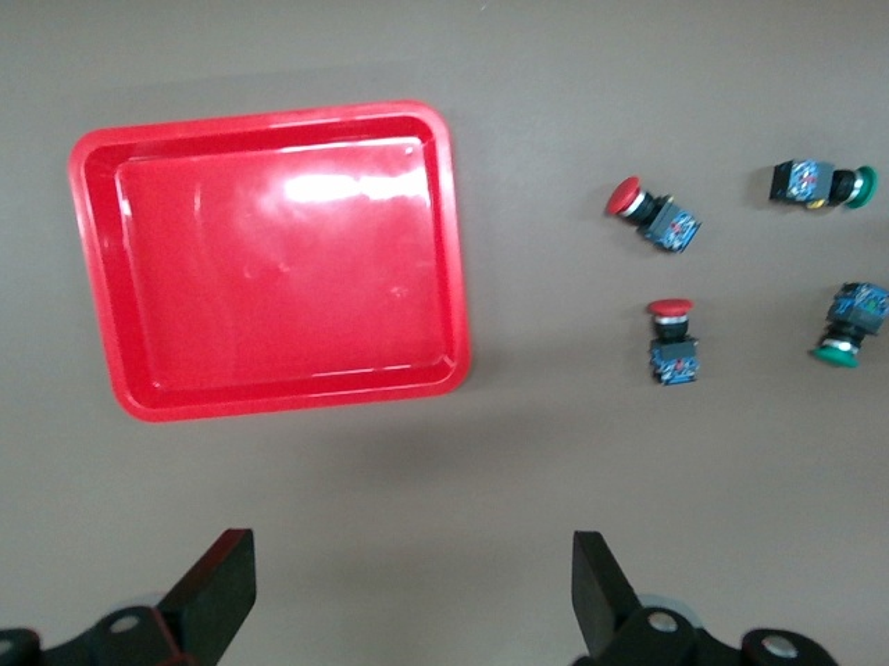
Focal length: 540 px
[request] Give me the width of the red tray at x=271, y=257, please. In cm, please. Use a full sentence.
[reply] The red tray at x=271, y=257 is roughly 33.2 centimetres across.
